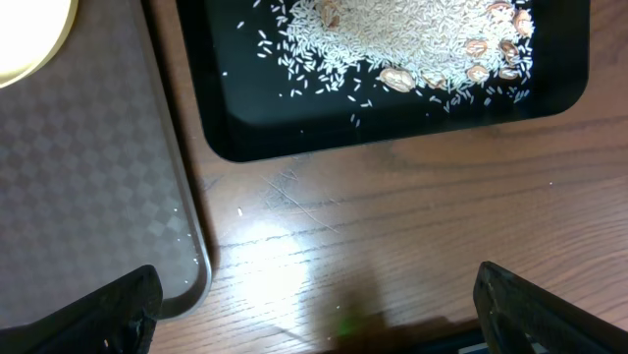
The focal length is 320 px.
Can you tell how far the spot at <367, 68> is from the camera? About 25.2 centimeters.
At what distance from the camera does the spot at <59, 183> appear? 26.6 centimeters, roughly.
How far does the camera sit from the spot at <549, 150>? I'd say 27.4 centimeters.
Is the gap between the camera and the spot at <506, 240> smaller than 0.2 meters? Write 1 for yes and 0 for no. 0
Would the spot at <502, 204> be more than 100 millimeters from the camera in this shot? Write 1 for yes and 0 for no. 1
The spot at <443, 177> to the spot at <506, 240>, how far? ~8.7 centimeters
